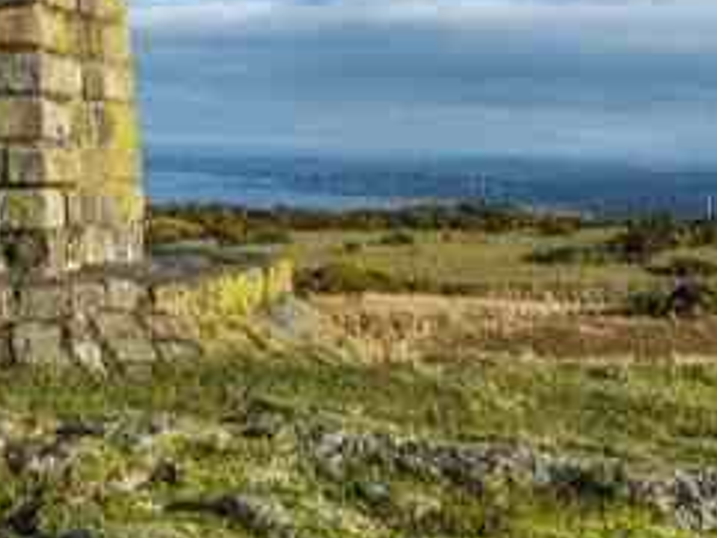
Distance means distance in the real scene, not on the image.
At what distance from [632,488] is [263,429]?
2.17 meters

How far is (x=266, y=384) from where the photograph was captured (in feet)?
40.6

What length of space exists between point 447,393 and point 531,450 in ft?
16.6

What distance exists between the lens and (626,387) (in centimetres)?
1329

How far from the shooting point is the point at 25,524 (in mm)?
6072

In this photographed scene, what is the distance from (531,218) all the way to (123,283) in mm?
50842

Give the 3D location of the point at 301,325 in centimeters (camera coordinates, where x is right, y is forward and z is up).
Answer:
(-69, 1676, -69)

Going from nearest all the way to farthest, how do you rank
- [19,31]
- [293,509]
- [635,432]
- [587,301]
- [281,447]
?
[293,509] → [281,447] → [635,432] → [19,31] → [587,301]

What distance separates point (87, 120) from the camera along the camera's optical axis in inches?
643

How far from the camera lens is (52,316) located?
1451 cm

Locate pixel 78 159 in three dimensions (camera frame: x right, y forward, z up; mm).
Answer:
(-3245, 15970, 1280)

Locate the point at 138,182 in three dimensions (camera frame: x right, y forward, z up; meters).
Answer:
(-2.82, 17.63, 1.11)

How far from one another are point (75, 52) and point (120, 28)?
1080 mm

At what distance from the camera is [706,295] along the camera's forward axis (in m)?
33.4

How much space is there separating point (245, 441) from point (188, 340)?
724 cm

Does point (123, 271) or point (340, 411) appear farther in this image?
point (123, 271)

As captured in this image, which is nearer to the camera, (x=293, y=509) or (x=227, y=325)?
(x=293, y=509)

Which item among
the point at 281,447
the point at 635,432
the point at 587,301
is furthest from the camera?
the point at 587,301

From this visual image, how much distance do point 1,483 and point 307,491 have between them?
1.45 m

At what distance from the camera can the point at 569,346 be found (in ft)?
85.5

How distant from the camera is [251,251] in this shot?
746 inches

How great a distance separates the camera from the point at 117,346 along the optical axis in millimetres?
13977
